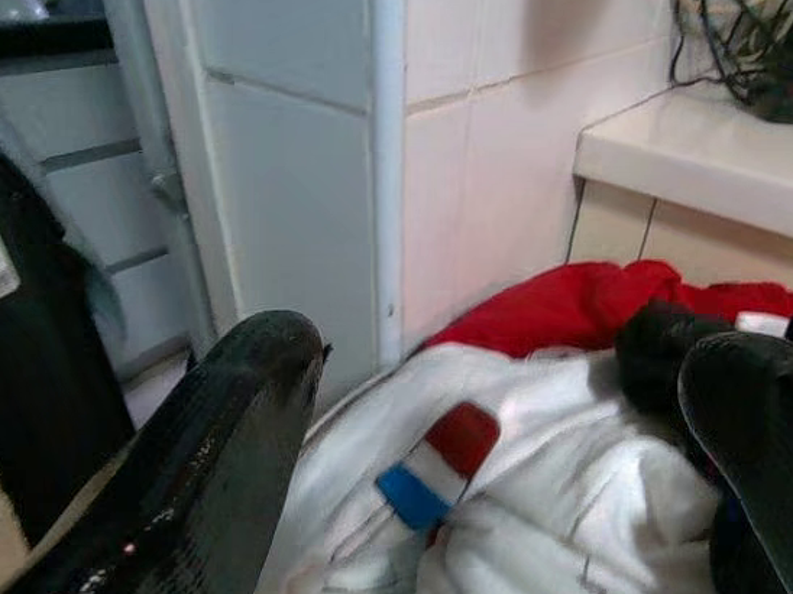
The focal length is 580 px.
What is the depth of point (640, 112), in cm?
50.9
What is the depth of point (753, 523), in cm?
8.5
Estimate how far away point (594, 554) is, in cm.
17.2
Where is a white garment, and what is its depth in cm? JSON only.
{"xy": [570, 551], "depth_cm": 17.6}
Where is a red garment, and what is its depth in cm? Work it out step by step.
Pixel: (573, 305)
Edge pixels: (461, 318), (784, 288)
Apparent span = √((784 − 461)² + (318 − 288)²) = 324 px
Real span ≈ 19.6 cm
Distance from the camera = focal length × real span / apparent span = 580 × 19.6 / 324 = 35.1 cm
